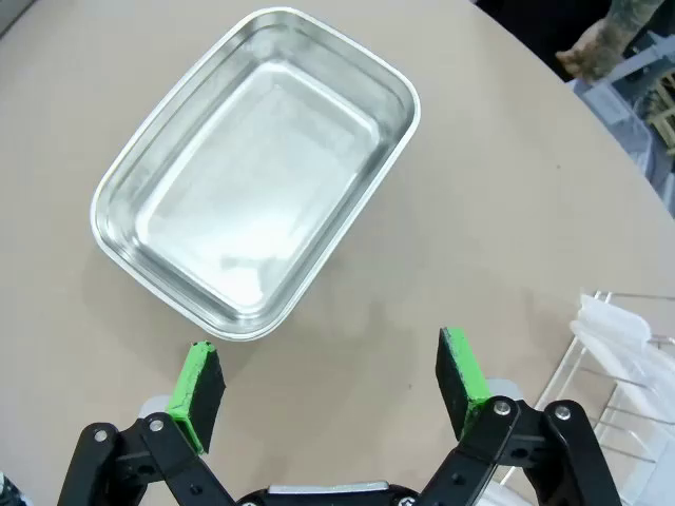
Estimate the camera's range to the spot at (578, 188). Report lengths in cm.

approximately 29.8cm

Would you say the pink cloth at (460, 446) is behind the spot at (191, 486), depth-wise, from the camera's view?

I'd need a view that shows the pink cloth, and this one doesn't.

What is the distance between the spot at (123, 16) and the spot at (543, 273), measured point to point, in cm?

approximately 41.5cm

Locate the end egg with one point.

I don't see the end egg anywhere in the frame.

